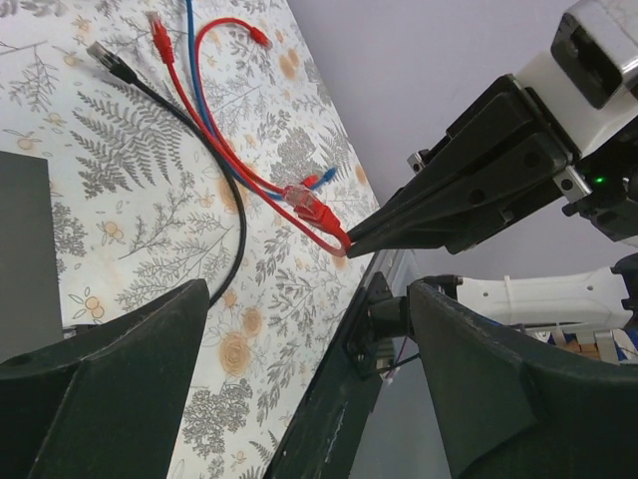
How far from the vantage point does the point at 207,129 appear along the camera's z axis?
16.49 inches

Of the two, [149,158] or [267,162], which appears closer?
[149,158]

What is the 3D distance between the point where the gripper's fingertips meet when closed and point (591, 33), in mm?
164

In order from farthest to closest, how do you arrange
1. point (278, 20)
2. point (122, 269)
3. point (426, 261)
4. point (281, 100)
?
1. point (426, 261)
2. point (278, 20)
3. point (281, 100)
4. point (122, 269)

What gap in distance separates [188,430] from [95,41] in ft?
1.109

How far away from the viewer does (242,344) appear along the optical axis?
39.1 centimetres

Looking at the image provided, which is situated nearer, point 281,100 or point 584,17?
point 584,17

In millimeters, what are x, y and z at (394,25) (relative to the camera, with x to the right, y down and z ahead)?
(141, -370, 660)

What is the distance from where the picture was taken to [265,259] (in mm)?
453

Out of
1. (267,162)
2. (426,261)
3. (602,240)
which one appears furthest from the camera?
(426,261)

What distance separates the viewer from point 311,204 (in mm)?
171

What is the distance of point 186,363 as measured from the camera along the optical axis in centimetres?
12.6

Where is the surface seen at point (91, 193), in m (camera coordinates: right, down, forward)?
(-0.170, -0.039, 0.300)

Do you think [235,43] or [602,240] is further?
[602,240]

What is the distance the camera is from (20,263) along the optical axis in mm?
227

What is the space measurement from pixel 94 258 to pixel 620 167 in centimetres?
38.1

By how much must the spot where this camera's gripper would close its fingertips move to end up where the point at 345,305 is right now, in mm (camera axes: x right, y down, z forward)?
(52, 75, 429)

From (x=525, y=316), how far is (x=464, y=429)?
1.540 feet

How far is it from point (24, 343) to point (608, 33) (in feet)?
1.075

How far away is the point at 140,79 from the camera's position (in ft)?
1.193

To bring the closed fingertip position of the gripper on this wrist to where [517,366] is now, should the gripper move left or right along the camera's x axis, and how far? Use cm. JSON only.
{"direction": "right", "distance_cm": 4.0}

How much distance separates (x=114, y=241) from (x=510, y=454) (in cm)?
30.5

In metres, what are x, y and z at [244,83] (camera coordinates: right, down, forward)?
(-0.086, -0.206, 0.503)

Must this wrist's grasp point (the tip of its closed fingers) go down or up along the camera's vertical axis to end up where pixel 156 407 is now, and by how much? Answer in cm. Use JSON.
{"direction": "down", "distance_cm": 2.5}

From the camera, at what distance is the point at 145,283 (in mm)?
319

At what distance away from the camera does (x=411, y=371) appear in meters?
0.716

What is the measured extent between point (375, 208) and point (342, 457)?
447 millimetres
